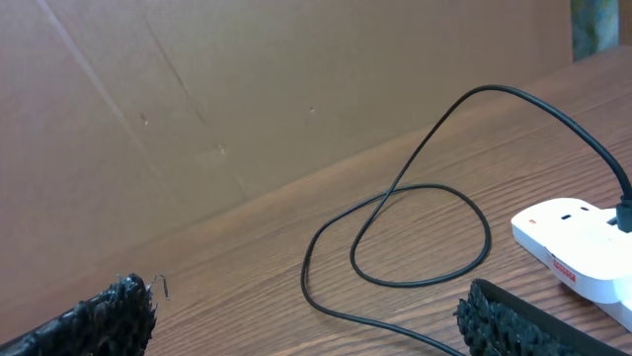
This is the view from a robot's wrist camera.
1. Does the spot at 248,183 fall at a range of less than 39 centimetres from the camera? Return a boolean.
False
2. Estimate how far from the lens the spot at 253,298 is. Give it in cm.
39.4
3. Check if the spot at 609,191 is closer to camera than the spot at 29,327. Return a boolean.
True
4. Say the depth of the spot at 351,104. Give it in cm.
60.1
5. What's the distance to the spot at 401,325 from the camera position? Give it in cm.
28.2
